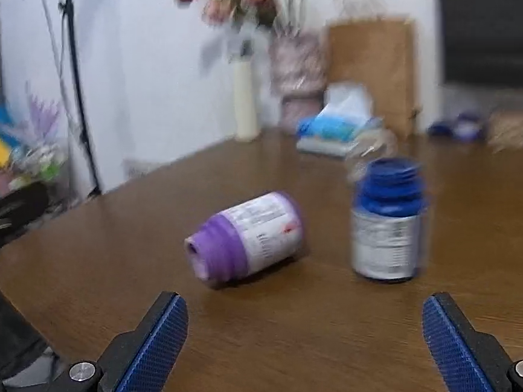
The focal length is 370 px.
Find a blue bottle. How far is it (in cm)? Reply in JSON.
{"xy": [389, 200], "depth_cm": 28.9}
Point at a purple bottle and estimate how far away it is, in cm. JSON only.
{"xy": [258, 232], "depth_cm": 31.6}
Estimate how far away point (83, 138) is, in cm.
93.8
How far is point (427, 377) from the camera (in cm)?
21.1
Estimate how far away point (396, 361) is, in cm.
22.9
